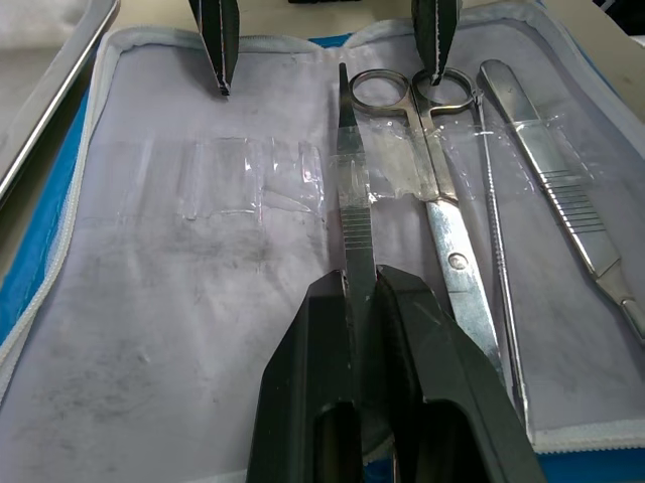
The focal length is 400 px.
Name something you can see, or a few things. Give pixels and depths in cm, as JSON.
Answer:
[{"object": "thin probe", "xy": [498, 254], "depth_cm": 10.1}, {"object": "flat metal handle", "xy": [355, 201], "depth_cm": 11.4}, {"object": "ridged handle", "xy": [559, 191], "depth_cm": 11.2}]

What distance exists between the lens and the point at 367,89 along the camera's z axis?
0.477 ft

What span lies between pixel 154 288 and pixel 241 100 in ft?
0.263

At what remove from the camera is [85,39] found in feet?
0.590

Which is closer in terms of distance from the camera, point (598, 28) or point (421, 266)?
point (421, 266)

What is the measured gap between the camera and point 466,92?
140 mm

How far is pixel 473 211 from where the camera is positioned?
0.359 ft

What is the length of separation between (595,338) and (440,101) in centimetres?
8.9

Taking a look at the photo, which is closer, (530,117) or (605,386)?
(605,386)

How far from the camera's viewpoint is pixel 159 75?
6.05 inches

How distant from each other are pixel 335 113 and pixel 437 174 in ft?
0.146

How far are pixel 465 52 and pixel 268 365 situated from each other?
141mm

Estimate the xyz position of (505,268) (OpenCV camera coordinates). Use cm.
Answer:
(4.7, 0.7, 9.9)

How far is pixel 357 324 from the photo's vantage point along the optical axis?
88mm

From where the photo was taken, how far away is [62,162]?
128 mm

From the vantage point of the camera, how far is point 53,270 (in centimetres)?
10.5

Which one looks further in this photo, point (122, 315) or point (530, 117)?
point (530, 117)

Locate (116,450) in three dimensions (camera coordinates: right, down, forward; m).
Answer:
(-0.043, 0.044, 0.081)
